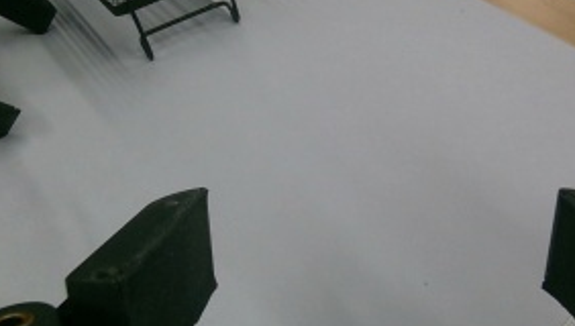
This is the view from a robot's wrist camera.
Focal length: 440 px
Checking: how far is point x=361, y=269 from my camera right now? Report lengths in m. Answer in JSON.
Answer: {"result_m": 0.185}
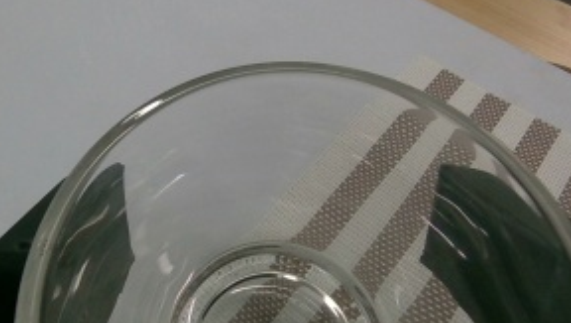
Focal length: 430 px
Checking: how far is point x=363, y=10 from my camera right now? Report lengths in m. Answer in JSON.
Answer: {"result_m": 0.235}
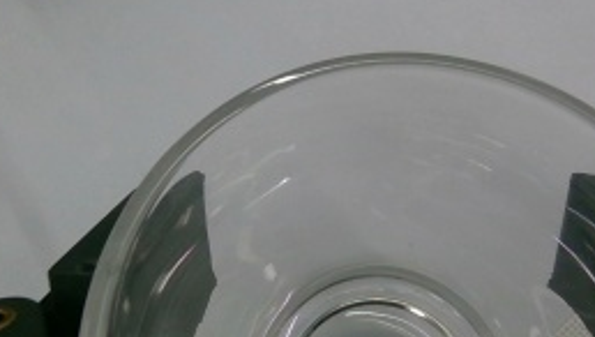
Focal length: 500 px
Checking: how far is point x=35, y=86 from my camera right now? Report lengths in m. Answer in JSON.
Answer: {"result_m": 0.207}
